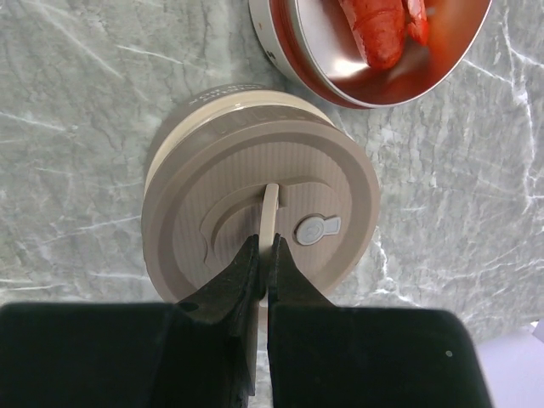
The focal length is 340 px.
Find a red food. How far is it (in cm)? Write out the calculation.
Position in the image: (376, 21)
Opposite edges: (354, 34), (427, 34)
Span in the image = 427 - 354 = 73 px
Physical span ≈ 4.0 cm
Depth = focal length * physical span / span in the image = 340 * 4.0 / 73 = 18.6 cm
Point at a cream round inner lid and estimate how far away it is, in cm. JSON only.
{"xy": [205, 193], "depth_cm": 13.9}
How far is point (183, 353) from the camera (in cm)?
3.8
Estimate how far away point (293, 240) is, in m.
0.163
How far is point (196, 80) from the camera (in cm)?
18.4
